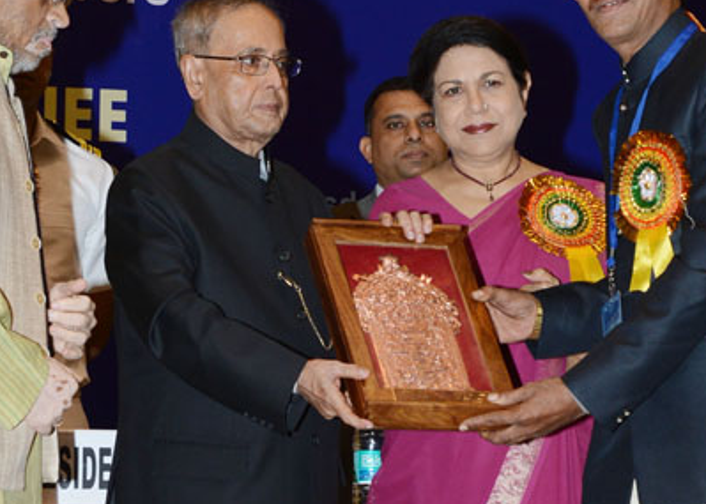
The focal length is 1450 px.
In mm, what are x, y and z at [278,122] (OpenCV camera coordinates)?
(-171, -297, 3330)

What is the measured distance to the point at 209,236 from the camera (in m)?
3.15

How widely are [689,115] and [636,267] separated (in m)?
0.31

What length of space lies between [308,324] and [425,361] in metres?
0.33

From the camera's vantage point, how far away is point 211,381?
9.66 ft

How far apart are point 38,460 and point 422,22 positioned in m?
3.76

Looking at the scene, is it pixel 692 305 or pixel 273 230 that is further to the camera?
pixel 273 230

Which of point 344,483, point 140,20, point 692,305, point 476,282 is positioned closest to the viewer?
point 692,305

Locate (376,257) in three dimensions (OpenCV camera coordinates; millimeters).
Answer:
(48, 11, 3067)

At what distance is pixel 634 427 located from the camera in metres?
2.73

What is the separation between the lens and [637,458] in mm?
2702

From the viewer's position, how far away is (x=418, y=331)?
3018 millimetres

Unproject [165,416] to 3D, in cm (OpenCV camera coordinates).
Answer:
(-40, 35, 306)

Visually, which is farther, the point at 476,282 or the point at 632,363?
the point at 476,282

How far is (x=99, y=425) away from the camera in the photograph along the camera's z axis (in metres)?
5.86

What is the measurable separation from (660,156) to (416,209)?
0.93 m

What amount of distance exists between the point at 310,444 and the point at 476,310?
1.50 feet

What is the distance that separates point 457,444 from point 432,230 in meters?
0.55

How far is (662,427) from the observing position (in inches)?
106

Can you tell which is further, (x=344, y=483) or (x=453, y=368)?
(x=344, y=483)

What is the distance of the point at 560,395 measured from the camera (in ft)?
8.96

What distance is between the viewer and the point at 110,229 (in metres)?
3.16

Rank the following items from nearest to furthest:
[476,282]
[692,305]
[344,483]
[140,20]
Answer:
[692,305]
[476,282]
[344,483]
[140,20]
